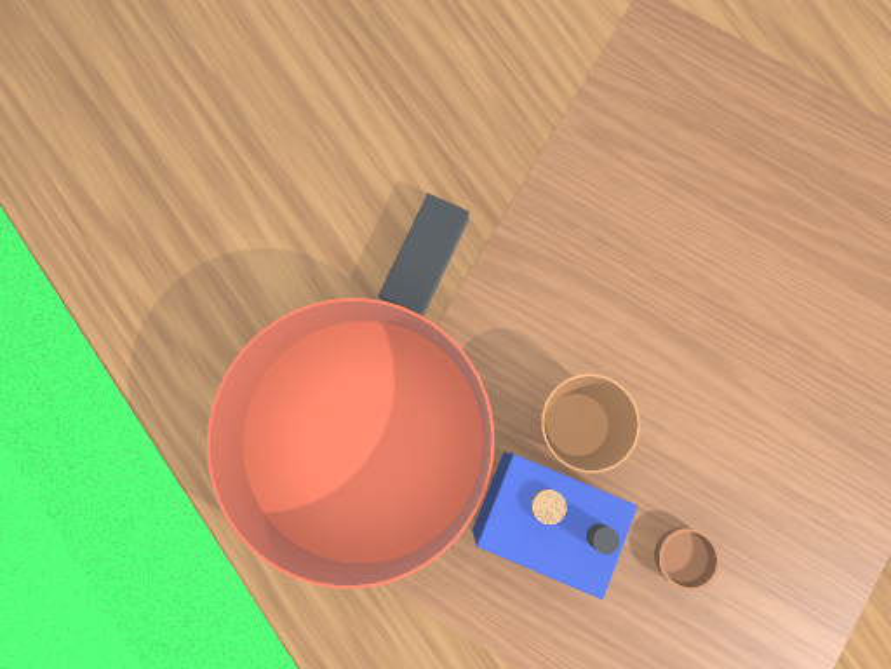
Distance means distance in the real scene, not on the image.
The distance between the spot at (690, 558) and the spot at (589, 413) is 10.1 centimeters.
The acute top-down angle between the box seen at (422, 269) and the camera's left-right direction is 65°.
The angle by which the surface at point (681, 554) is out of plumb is 90°.
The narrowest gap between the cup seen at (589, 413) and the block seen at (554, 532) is 0.5 centimeters.
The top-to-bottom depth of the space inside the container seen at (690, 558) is 1.2 centimeters.
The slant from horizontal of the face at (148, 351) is 0°.
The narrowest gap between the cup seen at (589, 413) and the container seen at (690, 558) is 5.7 centimeters.
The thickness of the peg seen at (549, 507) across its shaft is 1.7 centimeters.
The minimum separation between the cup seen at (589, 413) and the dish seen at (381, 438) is 2.6 centimeters.
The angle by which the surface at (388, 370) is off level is 0°.
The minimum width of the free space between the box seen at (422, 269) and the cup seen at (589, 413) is 8.8 centimeters.
